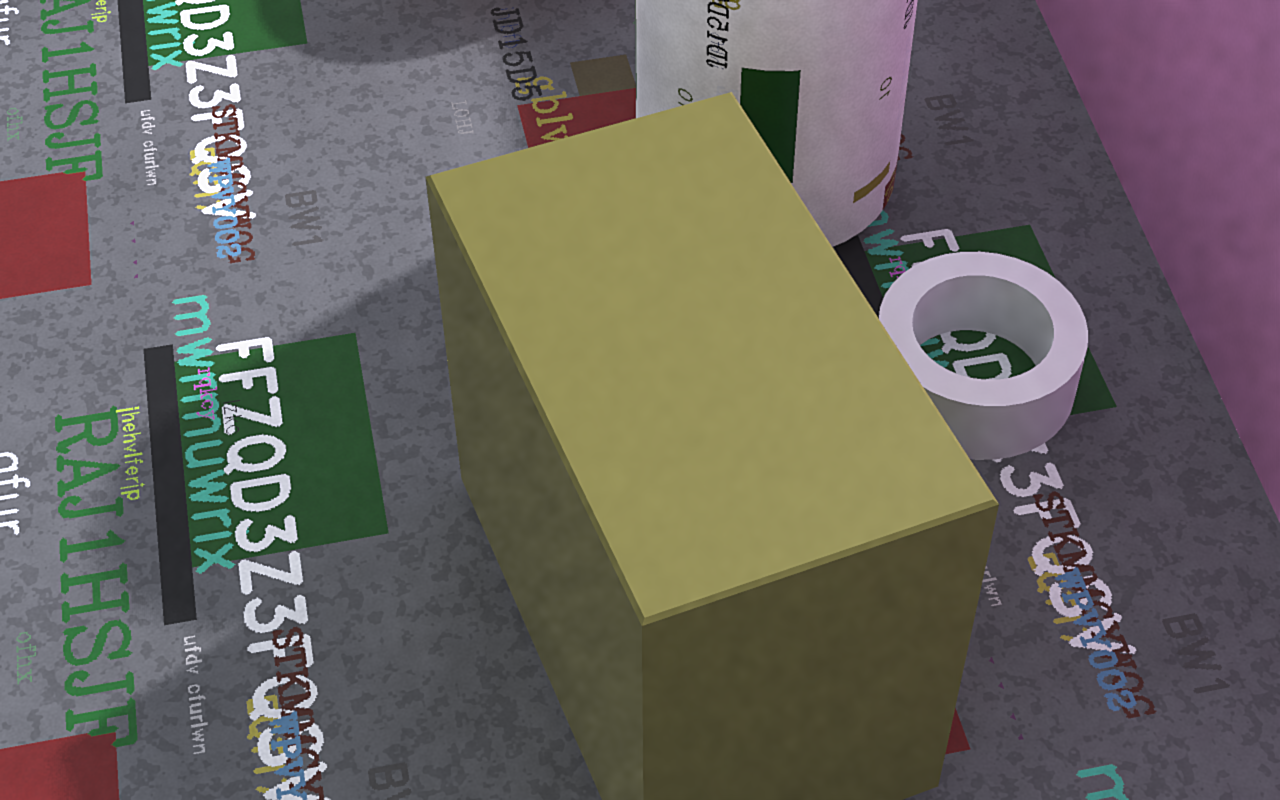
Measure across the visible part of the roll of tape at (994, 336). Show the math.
True size ≈ 5.0 cm
Edges: (942, 255), (1056, 432)
Size in the image = √((1056 - 942)² + (432 - 255)²) = 211 px
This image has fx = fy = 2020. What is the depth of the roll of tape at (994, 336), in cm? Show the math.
Depth = focal length × true size / size in the image = 2020 × 5.0 / 211 = 47.9 cm
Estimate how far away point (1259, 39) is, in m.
0.423
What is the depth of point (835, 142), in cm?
46.5
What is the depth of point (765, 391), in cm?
34.7
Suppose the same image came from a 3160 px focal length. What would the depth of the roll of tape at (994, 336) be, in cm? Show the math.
Depth = focal length × true size / size in the image = 3160 × 5.0 / 211 = 74.9 cm
